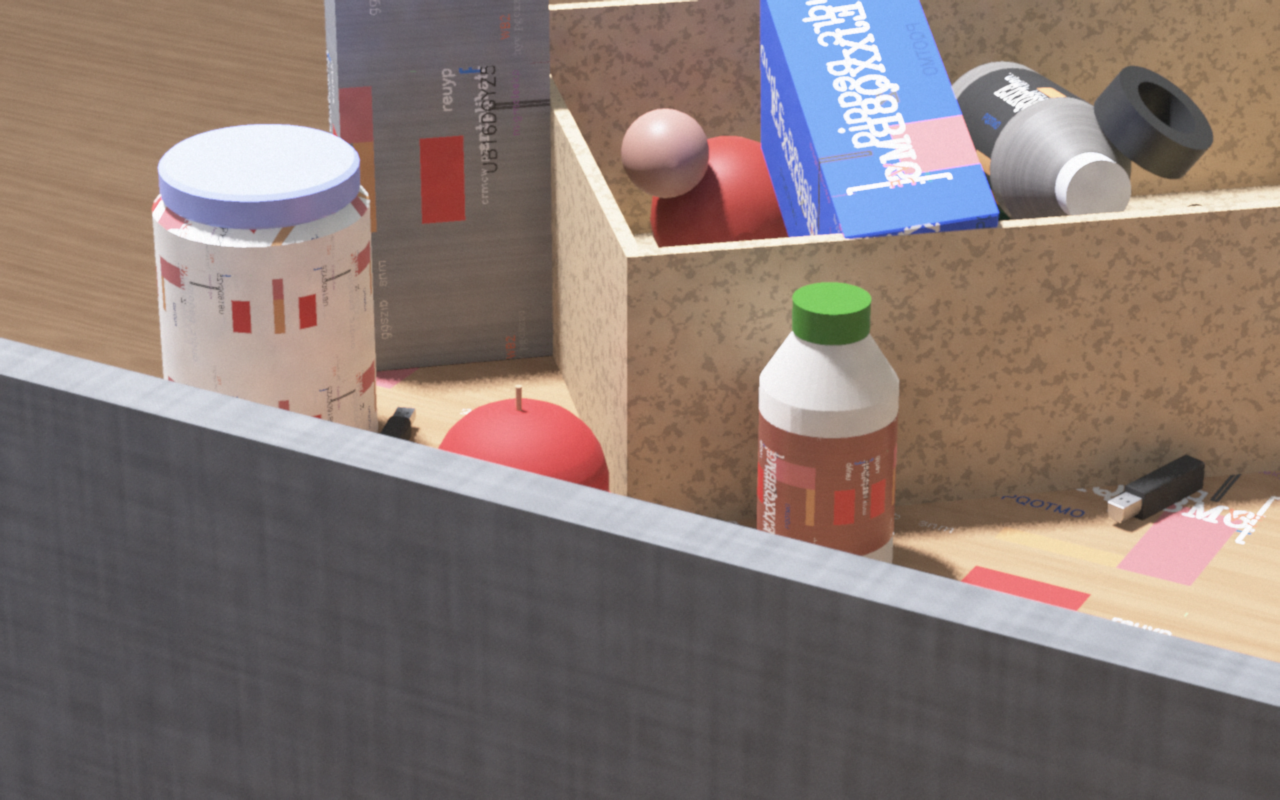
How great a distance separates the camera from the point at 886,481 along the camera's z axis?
1.263 metres

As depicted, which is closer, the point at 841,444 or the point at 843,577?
the point at 843,577

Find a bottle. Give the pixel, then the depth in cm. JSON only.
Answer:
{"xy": [829, 428], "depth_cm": 124.1}

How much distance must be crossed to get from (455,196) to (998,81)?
0.264 metres

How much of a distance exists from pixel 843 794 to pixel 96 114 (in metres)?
3.175

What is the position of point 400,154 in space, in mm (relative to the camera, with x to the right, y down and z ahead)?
(-103, -106, 1411)

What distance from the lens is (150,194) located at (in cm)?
370.1

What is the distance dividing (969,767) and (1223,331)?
1.733 ft

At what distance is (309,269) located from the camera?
1.311m

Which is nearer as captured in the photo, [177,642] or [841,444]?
[177,642]

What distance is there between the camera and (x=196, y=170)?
1.319 metres

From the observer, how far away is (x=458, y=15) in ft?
4.557

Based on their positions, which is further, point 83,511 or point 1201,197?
point 1201,197

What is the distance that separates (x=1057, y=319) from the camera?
1.316m

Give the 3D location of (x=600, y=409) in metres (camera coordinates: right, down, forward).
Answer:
(-0.016, 0.004, 1.356)

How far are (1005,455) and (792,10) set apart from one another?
20.8 cm

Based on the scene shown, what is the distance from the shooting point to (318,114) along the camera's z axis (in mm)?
3931

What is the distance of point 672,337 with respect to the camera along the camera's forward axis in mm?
1285

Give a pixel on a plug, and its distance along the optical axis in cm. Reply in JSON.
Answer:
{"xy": [1158, 489], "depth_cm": 132.6}
